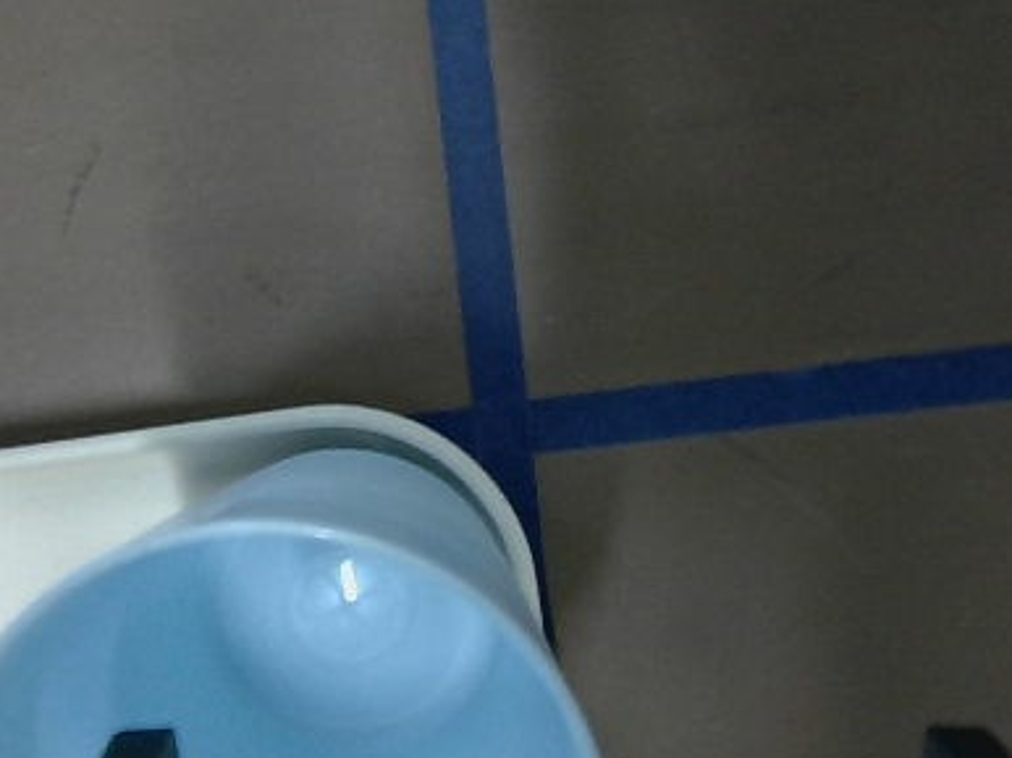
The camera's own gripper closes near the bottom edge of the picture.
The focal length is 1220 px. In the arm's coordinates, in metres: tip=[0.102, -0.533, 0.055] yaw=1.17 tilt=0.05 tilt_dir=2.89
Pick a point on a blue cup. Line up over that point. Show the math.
Blue cup: pixel (331, 633)
Spot straight below the gripper: (562, 753)
Offset right in the picture: about -0.038 m
Offset up in the picture: about -0.002 m
Picture right, in the arm's axes = (cos(yaw), sin(yaw)) = (cos(1.17), sin(1.17)) = (0.390, 0.921)
Picture up, in the arm's axes = (-sin(yaw), cos(yaw)) = (-0.921, 0.390)
Move = offset right * picture right + offset up * picture up = -0.038 * (0.390, 0.921) + (-0.002) * (-0.921, 0.390) = (-0.013, -0.036) m
New position = tip + move = (0.102, -0.533) + (-0.013, -0.036) = (0.089, -0.569) m
Length of the move = sqrt((-0.013)^2 + (-0.036)^2) = 0.038 m
Lined up before moving (within 0.02 m)? 0.038 >= 0.02, so no
